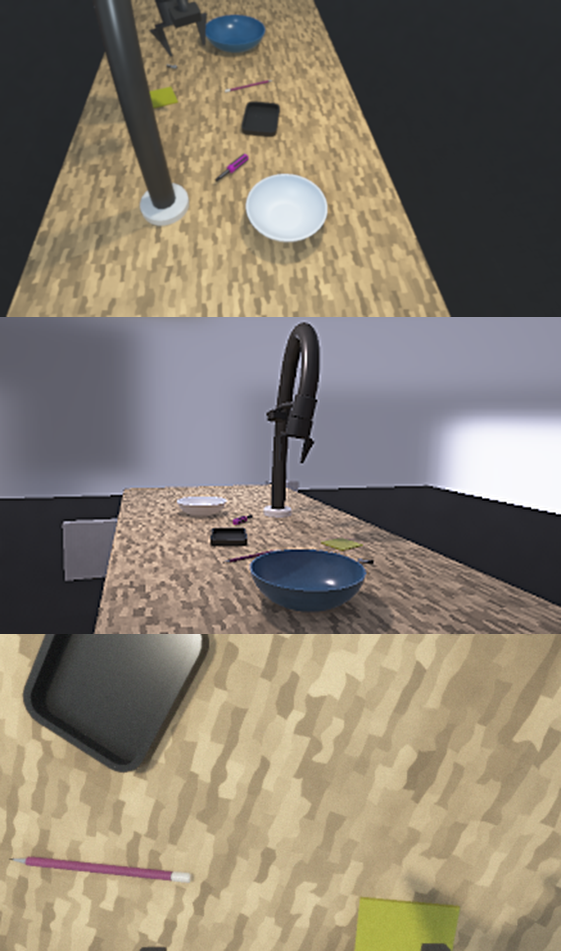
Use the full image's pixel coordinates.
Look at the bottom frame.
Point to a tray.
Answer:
(113, 665)

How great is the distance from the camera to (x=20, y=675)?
310 mm

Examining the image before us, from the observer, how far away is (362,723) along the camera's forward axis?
283mm

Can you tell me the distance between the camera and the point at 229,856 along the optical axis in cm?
32.2

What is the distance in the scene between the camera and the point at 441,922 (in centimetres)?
30.6

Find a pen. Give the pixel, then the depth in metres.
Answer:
(105, 869), 0.333 metres

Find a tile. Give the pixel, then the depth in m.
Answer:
(398,938), 0.315 m

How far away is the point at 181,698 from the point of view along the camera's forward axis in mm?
293

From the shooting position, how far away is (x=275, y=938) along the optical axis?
1.100 feet

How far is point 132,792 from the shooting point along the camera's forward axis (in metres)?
0.320

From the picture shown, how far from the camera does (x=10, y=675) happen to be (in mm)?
311
